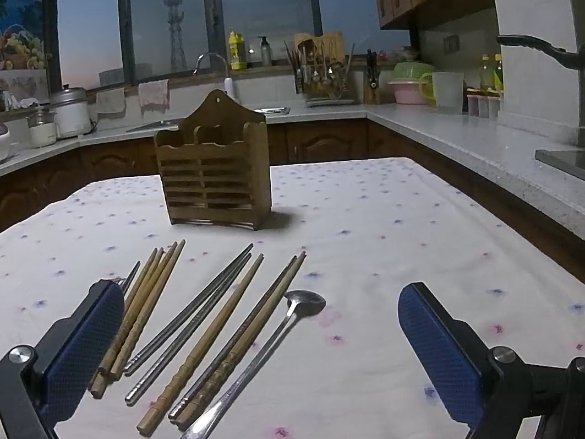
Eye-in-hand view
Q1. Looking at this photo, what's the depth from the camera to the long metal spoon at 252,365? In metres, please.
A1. 0.211 metres

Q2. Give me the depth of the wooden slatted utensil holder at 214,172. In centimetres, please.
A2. 44.2 centimetres

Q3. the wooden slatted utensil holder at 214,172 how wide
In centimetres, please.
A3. 15.8 centimetres

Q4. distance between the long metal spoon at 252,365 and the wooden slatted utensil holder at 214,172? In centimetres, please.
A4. 27.6 centimetres

